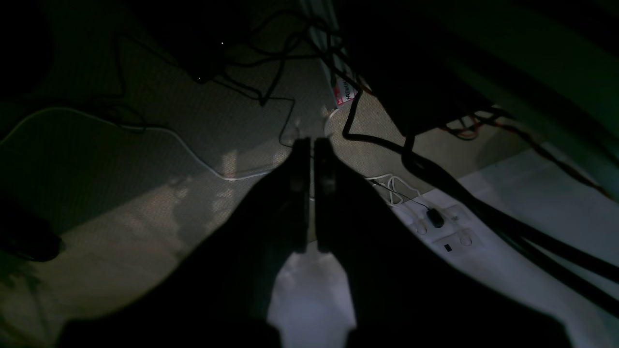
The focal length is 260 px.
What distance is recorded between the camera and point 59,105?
46.7 cm

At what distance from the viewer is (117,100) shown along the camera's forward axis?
48.5 centimetres

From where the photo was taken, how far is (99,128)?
50.7 cm

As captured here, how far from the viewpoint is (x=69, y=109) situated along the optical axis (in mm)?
471
